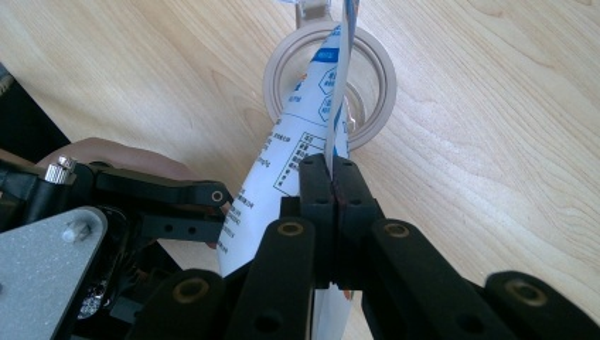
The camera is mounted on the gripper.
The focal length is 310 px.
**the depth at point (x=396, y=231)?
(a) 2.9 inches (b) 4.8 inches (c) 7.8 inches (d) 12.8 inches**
(a) 2.9 inches

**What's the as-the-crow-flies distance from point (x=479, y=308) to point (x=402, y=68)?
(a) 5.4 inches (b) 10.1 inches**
(b) 10.1 inches

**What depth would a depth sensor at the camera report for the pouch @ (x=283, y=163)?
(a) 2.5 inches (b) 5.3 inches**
(b) 5.3 inches

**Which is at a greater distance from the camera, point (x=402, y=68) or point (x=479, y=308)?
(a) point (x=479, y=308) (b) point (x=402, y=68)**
(b) point (x=402, y=68)

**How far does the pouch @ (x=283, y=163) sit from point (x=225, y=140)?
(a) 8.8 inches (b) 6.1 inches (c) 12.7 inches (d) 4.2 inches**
(b) 6.1 inches

